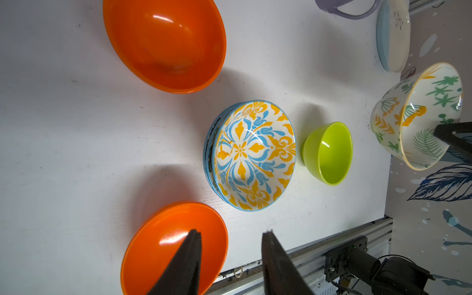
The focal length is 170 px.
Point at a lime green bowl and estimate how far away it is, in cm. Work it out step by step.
Position in the image: (327, 146)
Endpoints: (313, 175), (347, 127)
Size in the image = sqrt((347 - 313)**2 + (175 - 127)**2) = 59 px
Real size ~ 11.2 cm
Distance from the camera = focal length * real size / size in the image = 170 * 11.2 / 59 = 32.3 cm
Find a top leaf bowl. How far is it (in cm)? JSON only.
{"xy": [254, 148], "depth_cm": 24.2}
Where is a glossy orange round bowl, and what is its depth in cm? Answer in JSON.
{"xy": [168, 36], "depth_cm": 19.5}
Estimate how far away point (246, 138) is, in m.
0.235
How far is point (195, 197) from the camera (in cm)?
24.1
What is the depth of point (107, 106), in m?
0.183
